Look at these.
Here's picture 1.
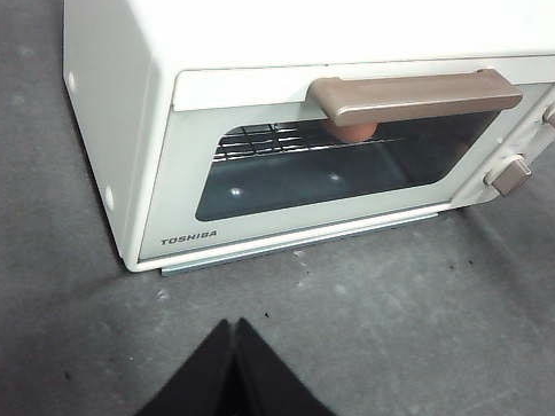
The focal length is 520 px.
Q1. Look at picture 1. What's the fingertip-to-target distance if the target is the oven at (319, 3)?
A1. Approximately 220 millimetres.

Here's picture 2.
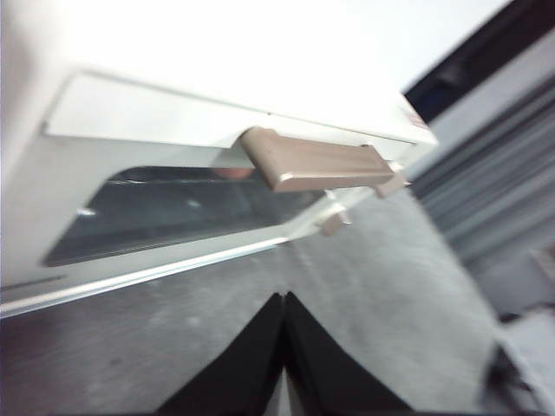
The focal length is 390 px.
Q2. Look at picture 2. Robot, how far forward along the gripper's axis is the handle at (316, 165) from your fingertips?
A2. Approximately 70 millimetres.

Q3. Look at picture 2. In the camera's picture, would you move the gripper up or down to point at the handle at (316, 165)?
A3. Up.

